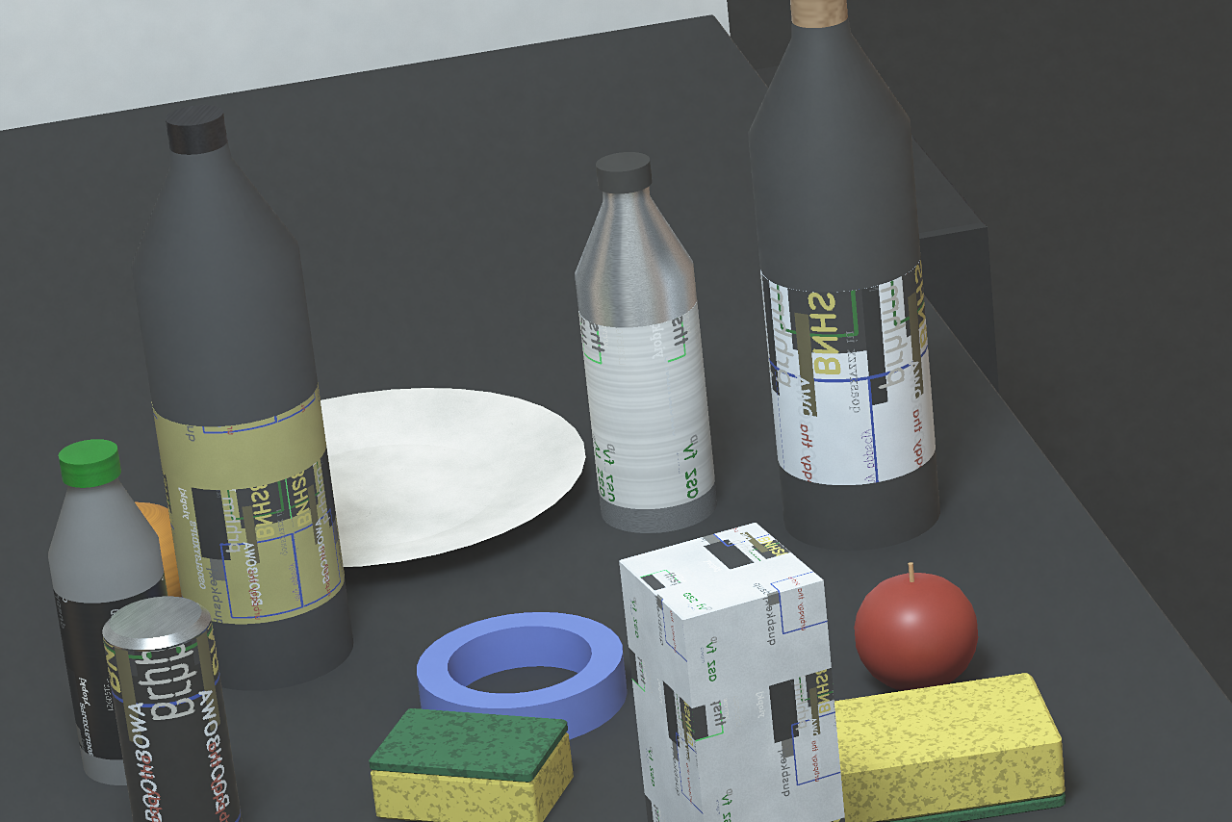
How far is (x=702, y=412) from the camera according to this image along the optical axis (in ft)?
8.147

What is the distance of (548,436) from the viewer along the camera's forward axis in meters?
2.593

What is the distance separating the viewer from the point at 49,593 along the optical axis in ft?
8.199

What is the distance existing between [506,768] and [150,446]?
561 millimetres

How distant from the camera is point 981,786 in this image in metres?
2.152

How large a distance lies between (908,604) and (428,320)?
2.082 feet

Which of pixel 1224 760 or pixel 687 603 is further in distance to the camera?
pixel 1224 760

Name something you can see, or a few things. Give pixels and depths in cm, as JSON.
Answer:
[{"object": "bottle", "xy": [643, 360], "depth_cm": 245.0}]

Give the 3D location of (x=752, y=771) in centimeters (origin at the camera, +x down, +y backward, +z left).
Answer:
(16.1, -198.4, -6.1)

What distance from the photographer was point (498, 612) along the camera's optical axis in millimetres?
2420

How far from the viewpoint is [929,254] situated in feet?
13.597

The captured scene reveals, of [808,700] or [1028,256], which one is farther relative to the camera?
[1028,256]

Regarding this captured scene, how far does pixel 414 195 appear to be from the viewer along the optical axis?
9.898 feet

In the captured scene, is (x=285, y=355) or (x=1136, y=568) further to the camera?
(x=1136, y=568)

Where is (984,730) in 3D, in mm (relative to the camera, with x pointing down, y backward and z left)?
(156, -2163, -180)

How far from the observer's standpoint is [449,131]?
3127mm

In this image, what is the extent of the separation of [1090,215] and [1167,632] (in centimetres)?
307.1

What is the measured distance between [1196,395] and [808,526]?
245.2 cm
